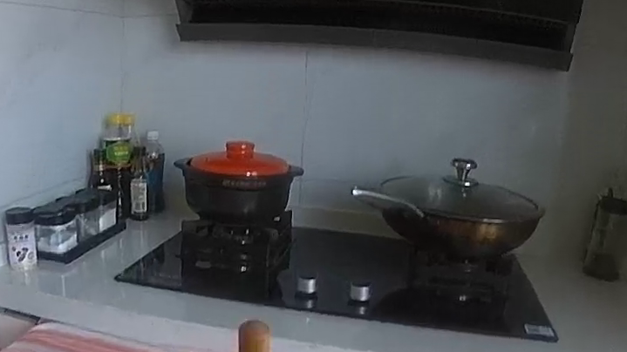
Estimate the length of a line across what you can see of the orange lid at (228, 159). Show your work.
Real size ≈ 17.2 cm
Edge pixels: (192, 159), (281, 159)
Size in the image = 281 − 192 = 89 px
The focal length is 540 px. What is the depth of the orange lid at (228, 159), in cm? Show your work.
Depth = focal length × real size / size in the image = 540 × 17.2 / 89 = 104.4 cm
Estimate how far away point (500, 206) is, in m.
0.85
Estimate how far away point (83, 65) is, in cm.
114.5
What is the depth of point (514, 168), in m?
1.11
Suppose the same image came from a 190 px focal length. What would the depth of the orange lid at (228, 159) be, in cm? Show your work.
Depth = focal length × real size / size in the image = 190 × 17.2 / 89 = 36.7 cm
